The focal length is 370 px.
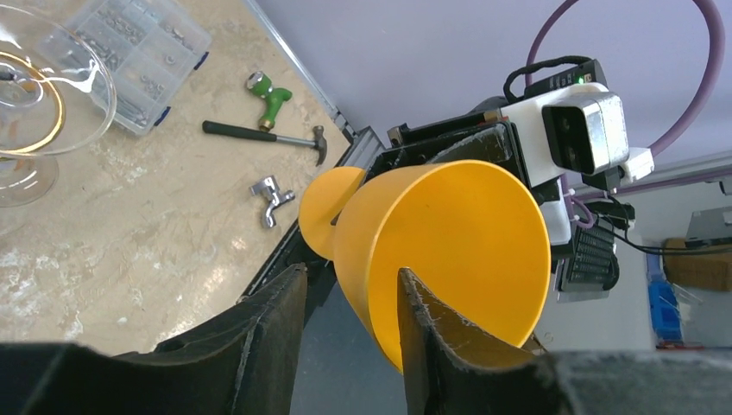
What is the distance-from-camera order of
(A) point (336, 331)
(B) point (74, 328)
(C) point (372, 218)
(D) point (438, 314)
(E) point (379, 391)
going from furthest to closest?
(E) point (379, 391) > (A) point (336, 331) > (B) point (74, 328) > (C) point (372, 218) > (D) point (438, 314)

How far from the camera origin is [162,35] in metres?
0.526

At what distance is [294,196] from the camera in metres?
0.668

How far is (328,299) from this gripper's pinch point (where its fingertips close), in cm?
57.3

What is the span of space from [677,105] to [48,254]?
90.3 centimetres

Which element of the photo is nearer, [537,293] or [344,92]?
[537,293]

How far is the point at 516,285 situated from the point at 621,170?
12.1cm

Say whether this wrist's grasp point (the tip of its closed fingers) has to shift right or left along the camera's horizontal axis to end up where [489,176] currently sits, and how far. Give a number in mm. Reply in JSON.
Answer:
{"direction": "right", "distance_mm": 54}

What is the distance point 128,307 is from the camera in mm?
467

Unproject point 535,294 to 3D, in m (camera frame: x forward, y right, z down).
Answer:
(0.155, 0.069, 0.035)

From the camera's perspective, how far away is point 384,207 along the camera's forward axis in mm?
134

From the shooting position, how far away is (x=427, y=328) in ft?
0.273

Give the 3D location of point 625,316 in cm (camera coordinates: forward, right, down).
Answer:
(239.1, 165.2, 68.4)

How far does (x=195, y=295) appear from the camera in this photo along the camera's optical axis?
528mm

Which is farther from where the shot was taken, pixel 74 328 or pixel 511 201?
pixel 74 328

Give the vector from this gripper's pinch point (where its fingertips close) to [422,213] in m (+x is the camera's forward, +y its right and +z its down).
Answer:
(0.052, 0.035, -0.023)

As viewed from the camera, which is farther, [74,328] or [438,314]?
[74,328]

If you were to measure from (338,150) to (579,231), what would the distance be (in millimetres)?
516

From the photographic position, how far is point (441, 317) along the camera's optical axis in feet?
0.299

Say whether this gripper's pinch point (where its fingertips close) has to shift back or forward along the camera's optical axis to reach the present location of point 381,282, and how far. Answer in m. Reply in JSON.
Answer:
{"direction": "forward", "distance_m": 0.052}

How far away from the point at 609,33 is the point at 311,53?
54.9cm

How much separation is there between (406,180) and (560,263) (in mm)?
682

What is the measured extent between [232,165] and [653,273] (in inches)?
116.97

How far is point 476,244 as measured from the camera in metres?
0.182

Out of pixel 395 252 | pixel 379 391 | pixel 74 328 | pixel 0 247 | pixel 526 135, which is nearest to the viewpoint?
pixel 395 252

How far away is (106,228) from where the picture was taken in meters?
0.466

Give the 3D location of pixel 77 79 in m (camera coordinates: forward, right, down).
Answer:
(0.184, -0.148, -0.066)
